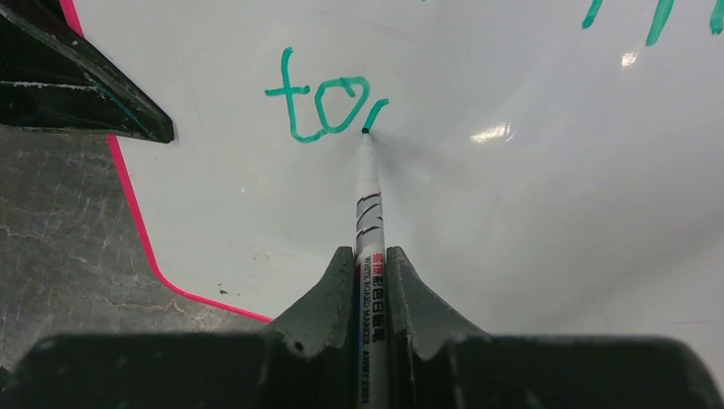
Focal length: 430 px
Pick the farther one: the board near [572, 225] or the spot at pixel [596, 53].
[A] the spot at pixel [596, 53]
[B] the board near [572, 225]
[B]
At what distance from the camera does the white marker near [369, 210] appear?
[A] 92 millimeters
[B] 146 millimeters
[B]
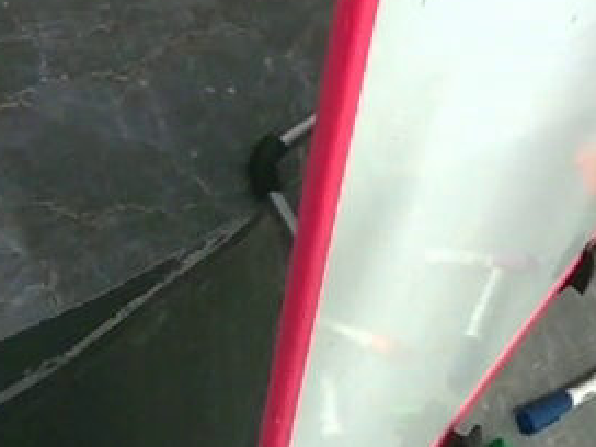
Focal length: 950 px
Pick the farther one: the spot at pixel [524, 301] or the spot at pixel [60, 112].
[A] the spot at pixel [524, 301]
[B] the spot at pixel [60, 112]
[A]
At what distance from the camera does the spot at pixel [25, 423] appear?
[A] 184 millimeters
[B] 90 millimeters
[B]
